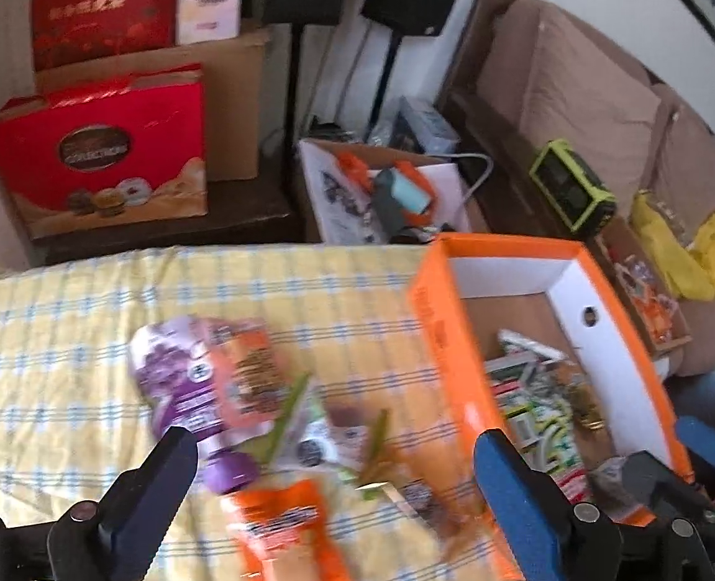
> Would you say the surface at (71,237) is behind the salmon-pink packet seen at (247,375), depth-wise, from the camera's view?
yes
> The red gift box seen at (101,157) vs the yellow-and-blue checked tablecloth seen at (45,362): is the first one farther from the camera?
yes
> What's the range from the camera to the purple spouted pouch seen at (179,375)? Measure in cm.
approx. 22.0 centimeters
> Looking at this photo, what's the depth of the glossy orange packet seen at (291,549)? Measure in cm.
approx. 17.8 centimeters
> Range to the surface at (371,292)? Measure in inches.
approx. 12.8 inches
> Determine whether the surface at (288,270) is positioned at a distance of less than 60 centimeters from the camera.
yes
